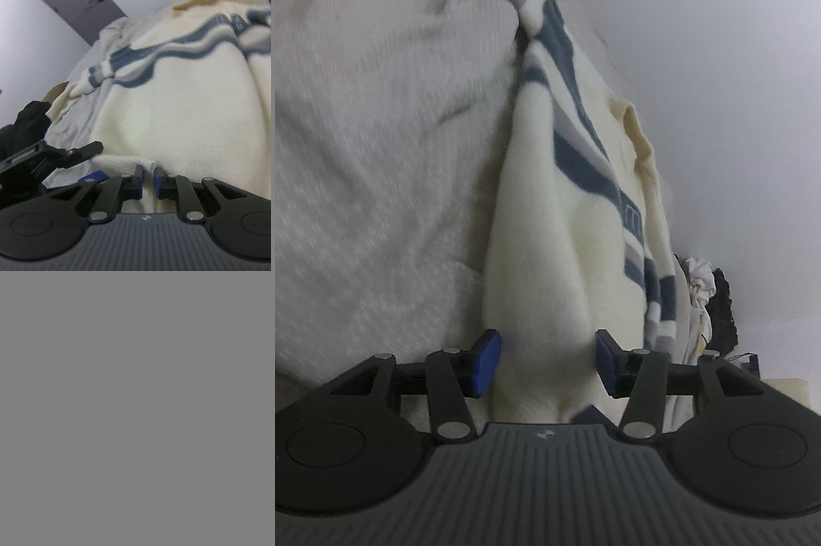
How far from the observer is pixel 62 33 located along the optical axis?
185.2 centimetres

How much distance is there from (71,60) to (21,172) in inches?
91.59

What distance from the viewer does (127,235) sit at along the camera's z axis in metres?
0.049

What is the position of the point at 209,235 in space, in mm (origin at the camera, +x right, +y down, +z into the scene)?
(25, 35, 46)

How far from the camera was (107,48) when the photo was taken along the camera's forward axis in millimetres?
789

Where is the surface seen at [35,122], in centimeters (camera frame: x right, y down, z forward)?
(-52.8, -6.5, 75.5)

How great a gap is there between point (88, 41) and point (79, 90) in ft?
6.427

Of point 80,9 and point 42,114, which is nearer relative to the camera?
point 42,114

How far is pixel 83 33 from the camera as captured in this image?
1.942 metres

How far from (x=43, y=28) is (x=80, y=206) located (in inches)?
98.19

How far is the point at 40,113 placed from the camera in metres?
0.808

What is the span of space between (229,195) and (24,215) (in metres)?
0.098

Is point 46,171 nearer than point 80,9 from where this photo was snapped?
Yes

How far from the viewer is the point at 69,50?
1.994 metres

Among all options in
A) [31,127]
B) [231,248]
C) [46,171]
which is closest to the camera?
[231,248]

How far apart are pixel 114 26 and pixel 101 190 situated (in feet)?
3.412

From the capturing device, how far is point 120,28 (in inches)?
36.24

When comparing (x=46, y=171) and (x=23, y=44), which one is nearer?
(x=46, y=171)

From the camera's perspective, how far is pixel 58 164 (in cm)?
17.7

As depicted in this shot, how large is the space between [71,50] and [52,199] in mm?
2469

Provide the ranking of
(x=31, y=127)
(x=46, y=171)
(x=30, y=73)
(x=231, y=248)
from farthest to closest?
(x=30, y=73), (x=31, y=127), (x=46, y=171), (x=231, y=248)

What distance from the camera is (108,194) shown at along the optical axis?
77 millimetres

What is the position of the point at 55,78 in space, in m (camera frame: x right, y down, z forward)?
(-1.089, -0.756, 1.952)
